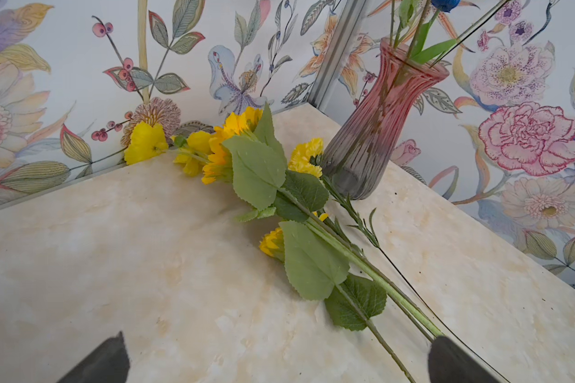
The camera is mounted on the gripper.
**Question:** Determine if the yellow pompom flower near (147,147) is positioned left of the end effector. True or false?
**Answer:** True

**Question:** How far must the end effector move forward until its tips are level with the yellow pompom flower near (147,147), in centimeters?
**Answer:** 32.4cm

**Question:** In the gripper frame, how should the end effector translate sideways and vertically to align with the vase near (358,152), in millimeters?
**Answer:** Right 120mm and down 88mm

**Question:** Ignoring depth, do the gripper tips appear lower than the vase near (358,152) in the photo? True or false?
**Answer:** True

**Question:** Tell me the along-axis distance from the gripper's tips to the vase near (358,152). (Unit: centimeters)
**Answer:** 37.6cm

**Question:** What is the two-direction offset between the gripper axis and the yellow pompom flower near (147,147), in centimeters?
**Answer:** Left 17.6cm and down 6.0cm

